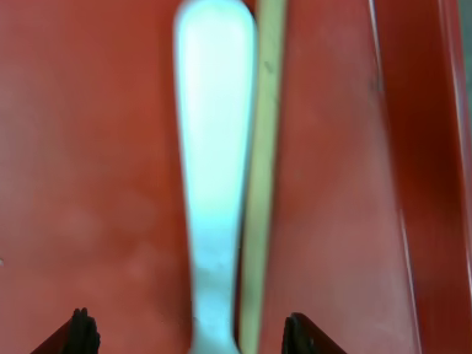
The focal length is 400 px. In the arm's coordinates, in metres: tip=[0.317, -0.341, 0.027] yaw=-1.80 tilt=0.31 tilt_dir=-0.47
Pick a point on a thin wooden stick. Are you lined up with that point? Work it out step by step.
Thin wooden stick: at (262, 183)
Going straight down, the gripper lands at: (180, 283)
Error right in the picture ~ 0.024 m
Error up in the picture ~ 0.033 m
Picture right, in the arm's axes = (cos(yaw), sin(yaw)) = (cos(-1.80), sin(-1.80)) = (-0.227, -0.974)
Picture up, in the arm's axes = (-sin(yaw), cos(yaw)) = (0.974, -0.227)
Move = error right * picture right + error up * picture up = 0.024 * (-0.227, -0.974) + 0.033 * (0.974, -0.227) = (0.027, -0.031) m
Goal = tip + move = (0.317, -0.341) + (0.027, -0.031) = (0.344, -0.372) m
Distance to move = sqrt(0.027**2 + (-0.031)**2) = 0.041 m
Lined up (within 0.02 m)? 0.041 >= 0.02, so no
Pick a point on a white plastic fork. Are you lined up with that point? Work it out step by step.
White plastic fork: at (213, 219)
Going straight down, the gripper lands at: (180, 283)
Error right in the picture ~ 0.009 m
Error up in the picture ~ 0.023 m
Picture right, in the arm's axes = (cos(yaw), sin(yaw)) = (cos(-1.80), sin(-1.80)) = (-0.227, -0.974)
Picture up, in the arm's axes = (-sin(yaw), cos(yaw)) = (0.974, -0.227)
Move = error right * picture right + error up * picture up = 0.009 * (-0.227, -0.974) + 0.023 * (0.974, -0.227) = (0.020, -0.014) m
Goal = tip + move = (0.317, -0.341) + (0.020, -0.014) = (0.337, -0.355) m
Distance to move = sqrt(0.020**2 + (-0.014)**2) = 0.024 m
Lined up (within 0.02 m)? 0.024 >= 0.02, so no
